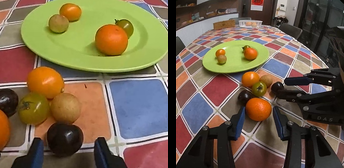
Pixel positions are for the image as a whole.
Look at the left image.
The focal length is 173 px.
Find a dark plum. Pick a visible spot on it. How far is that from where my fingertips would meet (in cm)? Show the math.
Where the fingertips would meet: at (70, 143), depth ≈ 12.9 cm
Dark plum: at (65, 139), depth ≈ 12.6 cm
Ahead = object depth − fingertip depth = 12.6 − 12.9 = -0.3 cm
Right of the fingertips ≈ -0.4 cm
Down from the fingertips ≈ -0.4 cm
Total distance = √(ahead² + right² + down²) = √((-0.3)² + (-0.4)² + (-0.4)²) = 0.6 cm
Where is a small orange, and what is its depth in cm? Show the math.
Pixel: (46, 82)
Edges: (28, 74), (63, 89)
Apparent size = √((63 − 28)² + (89 − 74)²) = 38 px
Actual size ≈ 3.7 cm
Distance from the camera = focal length × actual size ÷ apparent size = 173 × 3.7 ÷ 38 = 16.8 cm
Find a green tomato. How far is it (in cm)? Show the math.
Pixel: (34, 108)
Edges: (31, 124), (36, 92)
Apparent size = √((36 − 31)² + (124 − 92)²) = 32 px
Actual size ≈ 2.8 cm
Distance from the camera = focal length × actual size ÷ apparent size = 173 × 2.8 ÷ 32 = 15.1 cm
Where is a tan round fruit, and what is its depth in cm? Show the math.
Pixel: (65, 107)
Edges: (50, 106), (81, 109)
Apparent size = √((81 − 50)² + (109 − 106)²) = 31 px
Actual size ≈ 2.7 cm
Distance from the camera = focal length × actual size ÷ apparent size = 173 × 2.7 ÷ 31 = 15.1 cm
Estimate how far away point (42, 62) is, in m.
0.208
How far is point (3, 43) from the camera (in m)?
0.243
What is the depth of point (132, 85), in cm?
18.3
